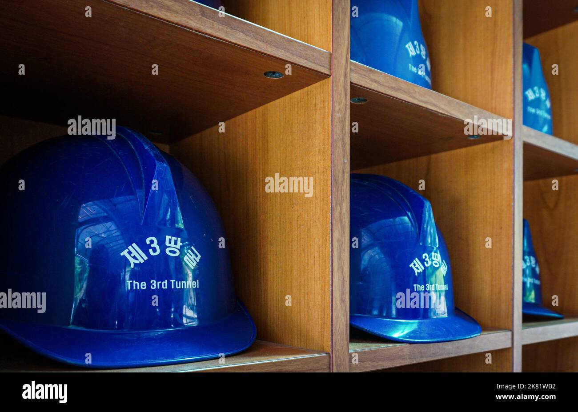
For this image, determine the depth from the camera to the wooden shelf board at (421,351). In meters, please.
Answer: 0.768 meters.
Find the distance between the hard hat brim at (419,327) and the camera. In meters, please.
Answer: 0.798 meters.
